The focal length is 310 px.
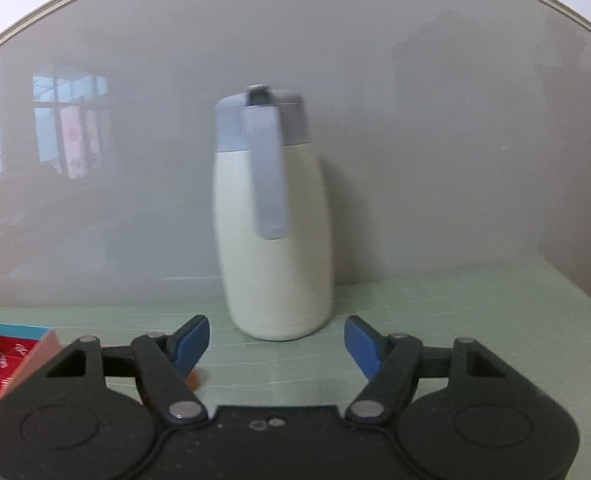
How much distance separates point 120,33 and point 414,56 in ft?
1.41

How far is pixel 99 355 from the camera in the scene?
0.231ft

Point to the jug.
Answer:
[274, 236]

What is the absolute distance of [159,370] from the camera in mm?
68

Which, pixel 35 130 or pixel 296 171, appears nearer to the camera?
pixel 296 171

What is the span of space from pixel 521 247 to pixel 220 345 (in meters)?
0.54

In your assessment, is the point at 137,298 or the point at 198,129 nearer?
the point at 198,129

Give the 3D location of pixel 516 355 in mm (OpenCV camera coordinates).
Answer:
(243, 122, 255)

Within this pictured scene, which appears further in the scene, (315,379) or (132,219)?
(132,219)

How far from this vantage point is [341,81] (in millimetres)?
377

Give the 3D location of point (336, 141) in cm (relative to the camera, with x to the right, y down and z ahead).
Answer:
(5.7, -13.2, 40.2)

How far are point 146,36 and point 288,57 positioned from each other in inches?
8.21

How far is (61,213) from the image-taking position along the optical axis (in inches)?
15.91

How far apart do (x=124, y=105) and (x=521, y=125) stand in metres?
0.64

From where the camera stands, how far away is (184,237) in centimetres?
43.0

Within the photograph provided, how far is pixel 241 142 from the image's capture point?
0.910ft

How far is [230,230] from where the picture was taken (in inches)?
12.23

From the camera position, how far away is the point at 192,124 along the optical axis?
1.257ft
